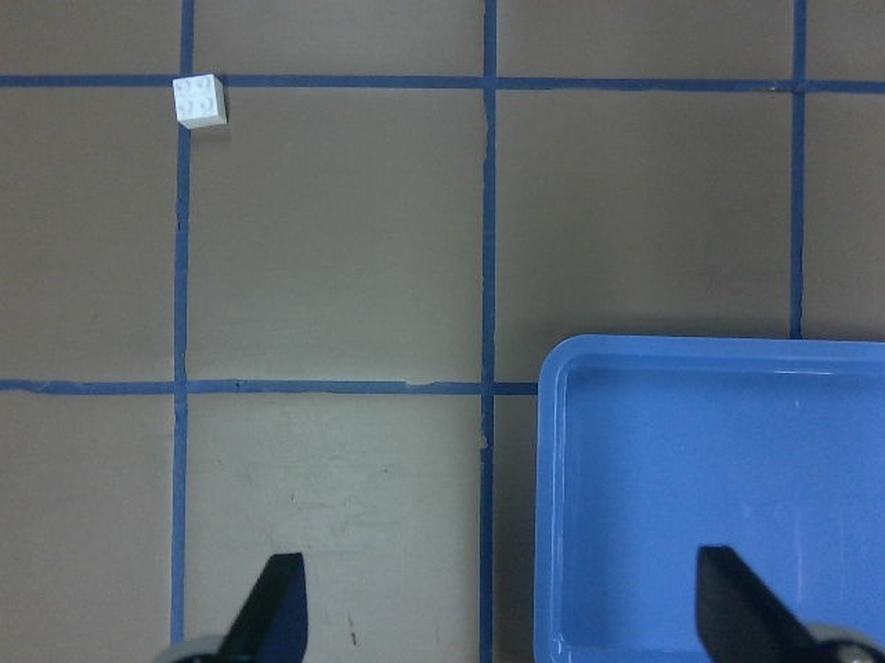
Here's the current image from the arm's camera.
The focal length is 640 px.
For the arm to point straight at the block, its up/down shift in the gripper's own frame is 200 mm up.
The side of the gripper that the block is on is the left.
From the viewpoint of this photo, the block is 478 mm away.
